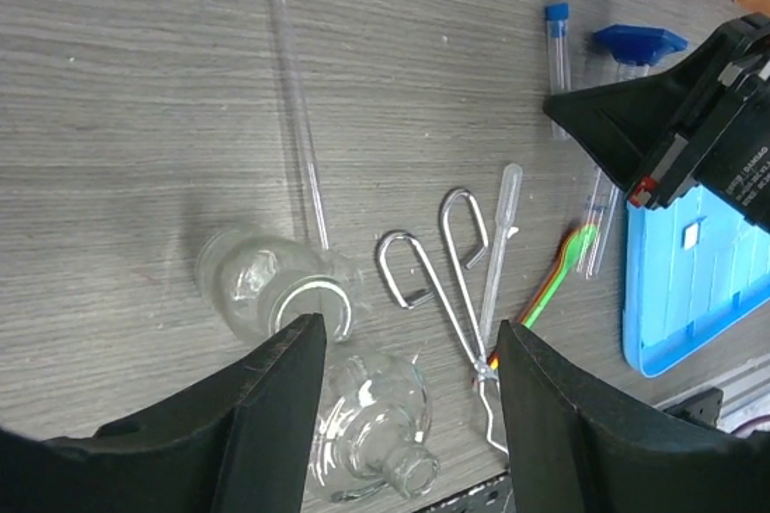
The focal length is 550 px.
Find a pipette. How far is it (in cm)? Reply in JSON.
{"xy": [508, 199], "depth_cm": 35.0}
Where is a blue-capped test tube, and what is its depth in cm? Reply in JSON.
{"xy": [554, 13], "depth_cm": 33.9}
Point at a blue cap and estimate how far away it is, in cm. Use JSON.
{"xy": [638, 45], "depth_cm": 34.5}
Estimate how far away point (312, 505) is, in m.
0.322
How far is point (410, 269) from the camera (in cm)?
32.3
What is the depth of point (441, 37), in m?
0.298
